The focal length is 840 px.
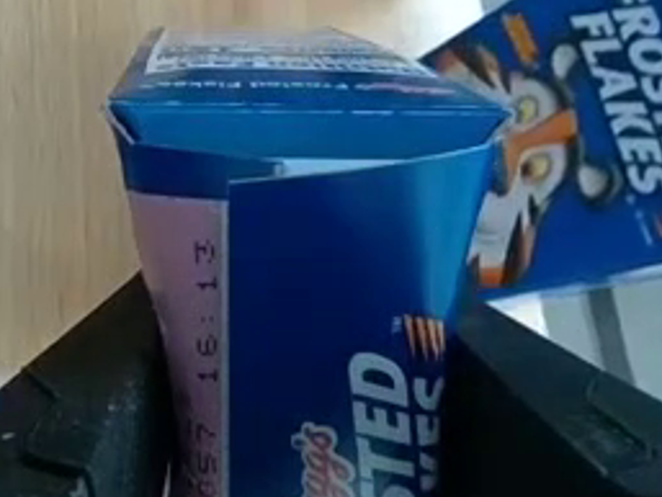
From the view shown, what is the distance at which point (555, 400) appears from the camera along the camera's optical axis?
74 millimetres

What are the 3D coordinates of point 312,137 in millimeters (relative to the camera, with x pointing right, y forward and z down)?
(-2, 76, -10)

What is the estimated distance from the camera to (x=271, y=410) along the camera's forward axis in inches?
3.25

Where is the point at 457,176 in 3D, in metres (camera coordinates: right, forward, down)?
(0.011, 0.080, -0.007)

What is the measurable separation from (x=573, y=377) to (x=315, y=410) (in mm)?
24

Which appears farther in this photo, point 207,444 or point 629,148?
point 629,148

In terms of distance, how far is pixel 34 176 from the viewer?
20.3cm

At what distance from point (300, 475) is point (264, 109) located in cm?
3.6

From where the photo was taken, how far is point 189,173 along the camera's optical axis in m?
0.07

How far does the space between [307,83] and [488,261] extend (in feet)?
0.48

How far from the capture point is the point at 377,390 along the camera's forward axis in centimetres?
8.3

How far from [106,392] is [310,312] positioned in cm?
2.0

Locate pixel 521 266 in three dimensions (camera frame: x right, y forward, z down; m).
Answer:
(0.046, 0.215, 0.004)

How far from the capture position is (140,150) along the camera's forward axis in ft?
0.25

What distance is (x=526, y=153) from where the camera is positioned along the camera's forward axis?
0.21 m

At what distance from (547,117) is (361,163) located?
0.455 feet

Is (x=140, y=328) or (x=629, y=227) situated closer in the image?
(x=140, y=328)

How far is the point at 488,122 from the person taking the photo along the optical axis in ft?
0.26

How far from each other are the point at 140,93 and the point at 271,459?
0.04 meters

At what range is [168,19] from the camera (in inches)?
9.16
